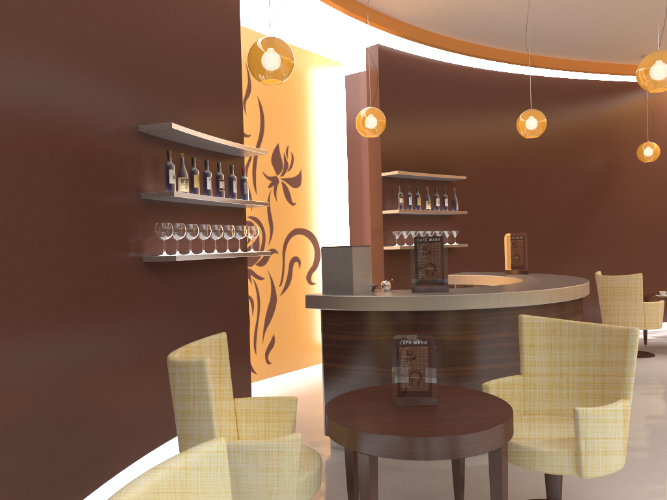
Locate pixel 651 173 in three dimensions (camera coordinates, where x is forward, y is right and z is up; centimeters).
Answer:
(887, 488, 118)

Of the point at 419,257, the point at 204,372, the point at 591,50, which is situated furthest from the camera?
the point at 591,50

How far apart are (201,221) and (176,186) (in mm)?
398

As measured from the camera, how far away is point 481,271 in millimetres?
7881

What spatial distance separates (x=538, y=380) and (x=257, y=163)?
157 inches

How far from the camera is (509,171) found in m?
8.12

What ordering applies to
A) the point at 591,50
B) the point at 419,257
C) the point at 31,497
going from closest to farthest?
1. the point at 31,497
2. the point at 419,257
3. the point at 591,50

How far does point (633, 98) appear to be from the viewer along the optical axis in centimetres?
879

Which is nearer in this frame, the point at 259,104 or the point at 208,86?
the point at 208,86

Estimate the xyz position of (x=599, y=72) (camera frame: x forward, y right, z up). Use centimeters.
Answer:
(845, 389, 260)

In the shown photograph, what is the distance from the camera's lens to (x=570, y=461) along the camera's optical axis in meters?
2.68

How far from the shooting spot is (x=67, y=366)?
3.04 metres

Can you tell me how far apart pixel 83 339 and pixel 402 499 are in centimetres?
200

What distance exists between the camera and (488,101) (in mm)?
7955

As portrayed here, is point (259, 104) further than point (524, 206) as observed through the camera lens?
No

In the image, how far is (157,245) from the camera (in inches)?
158

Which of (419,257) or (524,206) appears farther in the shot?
(524,206)

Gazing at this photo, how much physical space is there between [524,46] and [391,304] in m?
5.34

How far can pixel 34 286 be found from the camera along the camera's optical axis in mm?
2781

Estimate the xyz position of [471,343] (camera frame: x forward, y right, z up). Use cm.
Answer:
(386, 93, -62)

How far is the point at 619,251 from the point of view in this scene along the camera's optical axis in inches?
345

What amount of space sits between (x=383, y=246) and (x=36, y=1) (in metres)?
4.62

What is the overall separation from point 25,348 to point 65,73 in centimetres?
146
